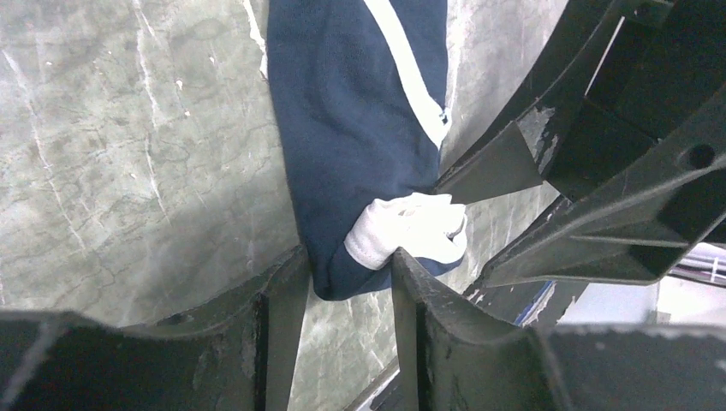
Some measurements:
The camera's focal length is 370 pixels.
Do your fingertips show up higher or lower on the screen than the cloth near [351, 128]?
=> lower
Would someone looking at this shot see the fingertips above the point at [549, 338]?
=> yes
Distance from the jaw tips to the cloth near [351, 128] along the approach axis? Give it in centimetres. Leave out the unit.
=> 3.3
